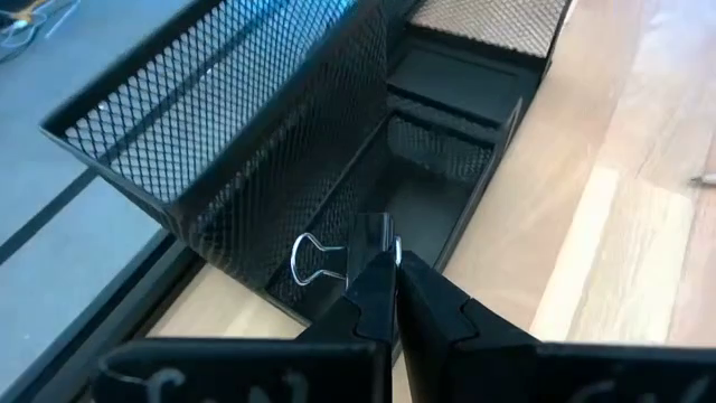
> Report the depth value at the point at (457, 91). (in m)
Somewhere near 0.227m.
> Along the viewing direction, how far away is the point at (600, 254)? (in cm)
It's roughly 16.6cm from the lens.
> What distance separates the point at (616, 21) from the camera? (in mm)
It's roughly 245mm from the lens.
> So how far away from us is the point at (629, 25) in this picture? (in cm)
The point at (629, 25) sits about 24.2cm away.
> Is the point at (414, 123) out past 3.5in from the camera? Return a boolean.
true
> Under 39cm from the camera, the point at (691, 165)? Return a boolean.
true
